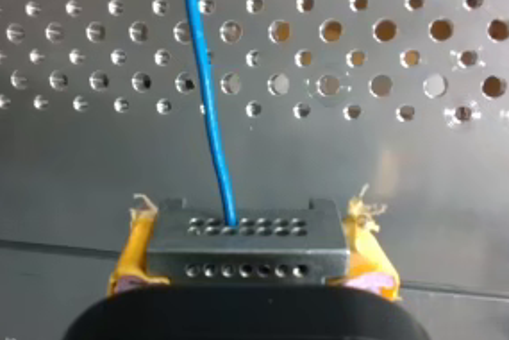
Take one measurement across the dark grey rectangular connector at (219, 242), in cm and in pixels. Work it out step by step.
Actual size ≈ 4.2 cm
Edge pixels: (150, 242), (345, 242)
Size in the image = 345 − 150 = 195 px
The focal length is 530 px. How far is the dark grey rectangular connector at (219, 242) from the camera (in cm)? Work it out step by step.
Distance = focal length × actual size / size in the image = 530 × 4.2 / 195 = 11.4 cm
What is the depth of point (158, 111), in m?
0.232
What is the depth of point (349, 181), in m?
0.217
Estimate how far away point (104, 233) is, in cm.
25.2
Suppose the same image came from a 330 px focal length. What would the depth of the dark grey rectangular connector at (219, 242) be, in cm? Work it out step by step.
Distance = focal length × actual size / size in the image = 330 × 4.2 / 195 = 7.1 cm
